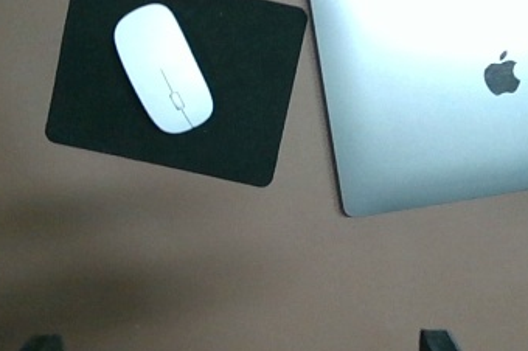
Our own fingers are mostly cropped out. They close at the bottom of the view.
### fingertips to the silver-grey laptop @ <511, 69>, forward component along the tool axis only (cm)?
Approximately 36.1 cm.

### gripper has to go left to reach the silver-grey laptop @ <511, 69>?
no

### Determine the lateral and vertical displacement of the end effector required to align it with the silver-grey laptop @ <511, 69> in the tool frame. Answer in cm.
Right: 20.7 cm and up: 7.4 cm.

